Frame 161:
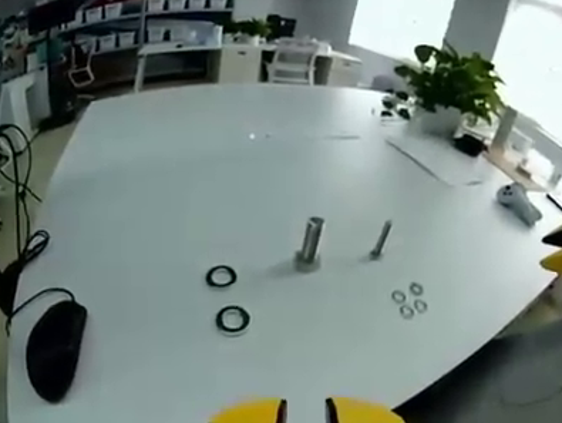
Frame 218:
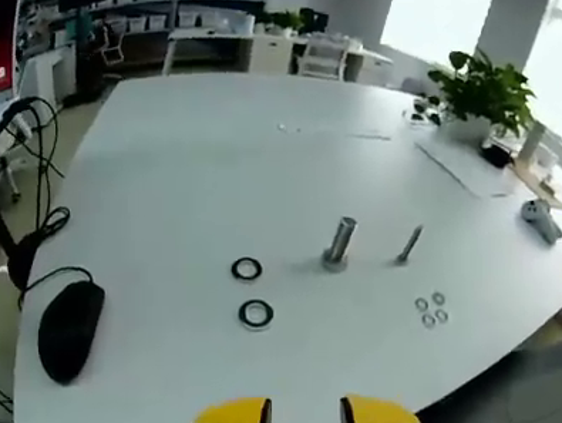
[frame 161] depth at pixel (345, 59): 326.5 centimeters
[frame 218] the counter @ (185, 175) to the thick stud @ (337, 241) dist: 27.9 centimeters
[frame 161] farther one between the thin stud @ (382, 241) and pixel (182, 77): pixel (182, 77)
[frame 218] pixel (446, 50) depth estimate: 297.0 centimeters
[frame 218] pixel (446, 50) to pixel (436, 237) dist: 372.6 centimeters
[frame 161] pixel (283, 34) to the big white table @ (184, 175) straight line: 399.4 centimeters
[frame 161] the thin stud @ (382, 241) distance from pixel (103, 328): 35.7 centimeters
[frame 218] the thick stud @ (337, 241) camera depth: 34.0 centimeters
